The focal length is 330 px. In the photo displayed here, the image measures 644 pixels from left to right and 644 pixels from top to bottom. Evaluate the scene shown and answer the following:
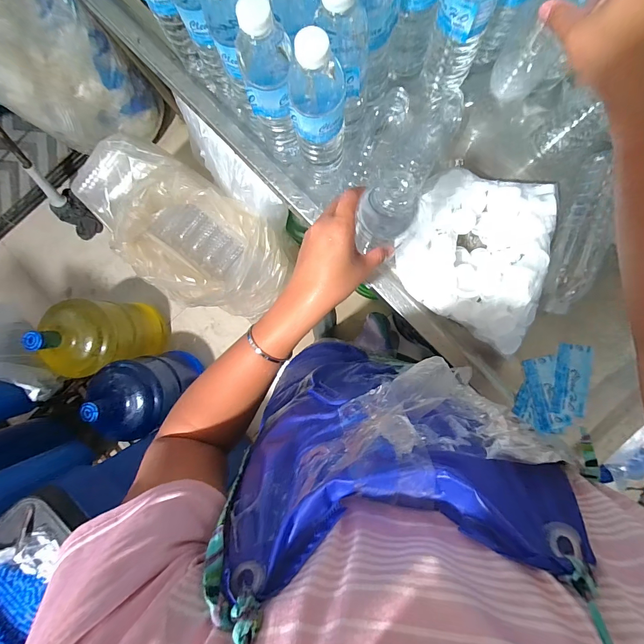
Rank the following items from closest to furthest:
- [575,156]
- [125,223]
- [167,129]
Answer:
[575,156], [125,223], [167,129]

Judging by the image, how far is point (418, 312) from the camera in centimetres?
46.7

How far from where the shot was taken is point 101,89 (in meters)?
1.077

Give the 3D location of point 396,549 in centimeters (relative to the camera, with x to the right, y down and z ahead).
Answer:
(3.9, 11.8, 17.3)

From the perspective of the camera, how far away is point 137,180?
3.006ft

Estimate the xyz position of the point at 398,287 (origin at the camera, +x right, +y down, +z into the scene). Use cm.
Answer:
(11.1, -5.0, 46.9)

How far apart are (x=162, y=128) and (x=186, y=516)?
1.593 metres

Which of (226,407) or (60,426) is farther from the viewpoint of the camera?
(60,426)

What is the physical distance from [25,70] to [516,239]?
1.390 metres

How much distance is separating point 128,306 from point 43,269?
59.5 cm

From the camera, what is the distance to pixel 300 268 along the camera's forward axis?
32.7cm

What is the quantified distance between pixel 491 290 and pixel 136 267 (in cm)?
97.1

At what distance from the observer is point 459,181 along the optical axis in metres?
0.422

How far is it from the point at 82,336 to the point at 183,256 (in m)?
0.394

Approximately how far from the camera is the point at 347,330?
4.196 feet

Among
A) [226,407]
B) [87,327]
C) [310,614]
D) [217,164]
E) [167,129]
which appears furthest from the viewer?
[167,129]

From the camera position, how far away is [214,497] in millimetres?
241

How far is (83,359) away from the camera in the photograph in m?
1.074

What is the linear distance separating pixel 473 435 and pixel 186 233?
118.5cm

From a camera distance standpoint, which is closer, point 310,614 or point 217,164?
point 310,614

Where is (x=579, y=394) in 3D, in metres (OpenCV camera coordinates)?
(0.359, 0.100, 0.452)

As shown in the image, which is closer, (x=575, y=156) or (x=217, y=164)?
(x=575, y=156)

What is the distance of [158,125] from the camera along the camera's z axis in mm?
1346
